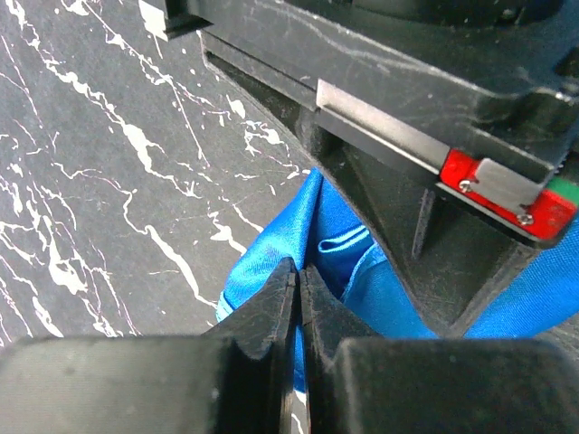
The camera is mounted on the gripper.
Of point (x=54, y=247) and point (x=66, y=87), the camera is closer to point (x=66, y=87).
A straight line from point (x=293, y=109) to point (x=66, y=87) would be 7.4 inches long.
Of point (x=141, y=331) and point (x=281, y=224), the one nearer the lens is point (x=281, y=224).
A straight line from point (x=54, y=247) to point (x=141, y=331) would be 3.6 inches long.
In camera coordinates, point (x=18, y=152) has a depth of 10.7 inches.
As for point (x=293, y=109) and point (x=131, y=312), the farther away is point (x=131, y=312).
